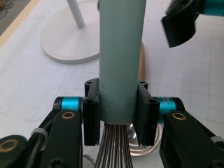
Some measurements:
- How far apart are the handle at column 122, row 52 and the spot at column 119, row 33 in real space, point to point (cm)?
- 1.0 cm
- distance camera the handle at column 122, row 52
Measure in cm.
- 8.0 cm
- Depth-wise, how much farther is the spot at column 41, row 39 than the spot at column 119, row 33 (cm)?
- 27.3 cm
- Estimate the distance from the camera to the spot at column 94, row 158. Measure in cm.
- 21.6 cm
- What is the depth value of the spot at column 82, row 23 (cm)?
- 34.2 cm
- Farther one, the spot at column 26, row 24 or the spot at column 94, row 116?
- the spot at column 26, row 24
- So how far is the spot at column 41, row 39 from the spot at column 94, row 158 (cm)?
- 29.0 cm
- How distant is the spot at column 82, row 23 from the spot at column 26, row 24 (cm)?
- 19.4 cm
